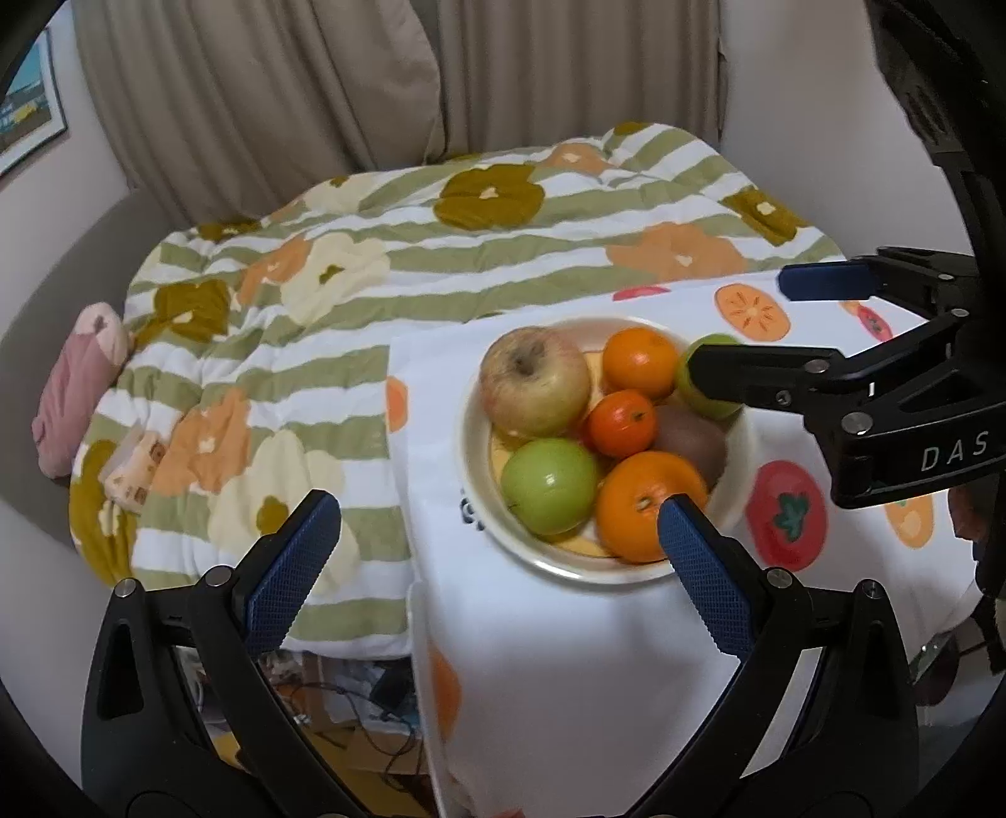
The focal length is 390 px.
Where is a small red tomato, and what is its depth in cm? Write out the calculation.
Location: (623, 421)
Edges: (588, 437), (655, 411)
Size in pixels = √((655 - 588)² + (437 - 411)²) = 72 px
Real size ≈ 4.1 cm
Depth = focal length · real size / size in pixels = 390 · 4.1 / 72 = 22.2 cm
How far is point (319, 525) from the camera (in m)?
0.094
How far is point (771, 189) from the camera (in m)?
0.944
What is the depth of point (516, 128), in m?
1.076
